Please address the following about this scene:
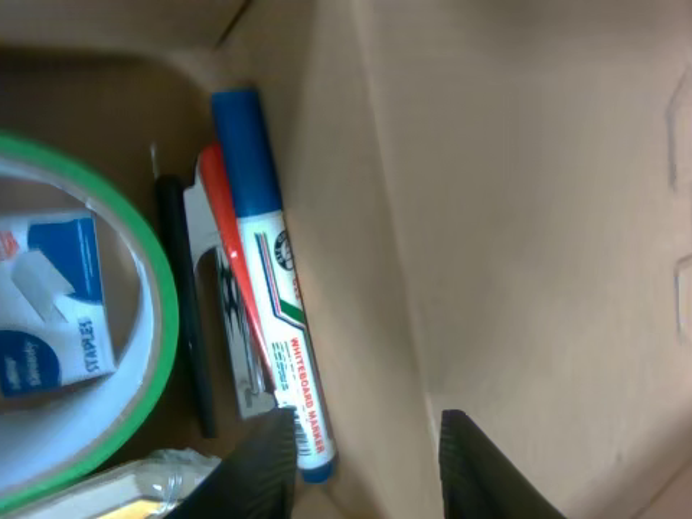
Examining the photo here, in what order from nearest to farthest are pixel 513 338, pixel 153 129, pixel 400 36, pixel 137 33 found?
pixel 400 36 → pixel 513 338 → pixel 137 33 → pixel 153 129

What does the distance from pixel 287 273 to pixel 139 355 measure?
0.051m

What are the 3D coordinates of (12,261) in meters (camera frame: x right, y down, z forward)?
(-0.099, 0.001, 0.142)

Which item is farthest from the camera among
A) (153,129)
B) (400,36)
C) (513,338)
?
(153,129)

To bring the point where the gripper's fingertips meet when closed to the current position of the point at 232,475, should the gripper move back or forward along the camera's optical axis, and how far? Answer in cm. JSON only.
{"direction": "back", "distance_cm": 2.8}

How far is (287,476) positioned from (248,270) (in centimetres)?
8.4

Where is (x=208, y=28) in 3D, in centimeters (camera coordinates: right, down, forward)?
(-4.3, -7.2, 14.7)

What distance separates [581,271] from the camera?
132 mm

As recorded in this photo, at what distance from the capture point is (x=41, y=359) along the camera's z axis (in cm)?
14.8

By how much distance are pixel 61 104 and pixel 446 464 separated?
156 millimetres

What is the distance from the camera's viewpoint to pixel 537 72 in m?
0.116

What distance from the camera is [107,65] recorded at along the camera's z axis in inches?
6.17

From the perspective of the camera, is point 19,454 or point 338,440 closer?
point 19,454

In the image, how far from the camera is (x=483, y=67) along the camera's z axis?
0.353 ft

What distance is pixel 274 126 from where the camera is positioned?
14.3 cm

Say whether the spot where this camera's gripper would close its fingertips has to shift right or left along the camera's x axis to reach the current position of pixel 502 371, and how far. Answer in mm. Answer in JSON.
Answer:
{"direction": "right", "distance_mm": 37}

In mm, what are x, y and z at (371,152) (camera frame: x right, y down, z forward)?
(6, -23, 100)

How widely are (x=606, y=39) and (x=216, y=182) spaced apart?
126mm

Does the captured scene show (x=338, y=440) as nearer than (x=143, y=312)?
No

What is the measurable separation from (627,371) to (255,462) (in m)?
0.132

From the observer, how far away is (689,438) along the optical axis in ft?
0.566

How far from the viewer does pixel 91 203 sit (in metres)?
0.121

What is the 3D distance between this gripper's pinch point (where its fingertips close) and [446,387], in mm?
27

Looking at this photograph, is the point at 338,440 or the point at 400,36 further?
the point at 338,440

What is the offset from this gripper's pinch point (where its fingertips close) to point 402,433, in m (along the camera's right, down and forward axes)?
(0.011, 0.012, 0.029)

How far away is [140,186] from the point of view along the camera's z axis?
0.542ft
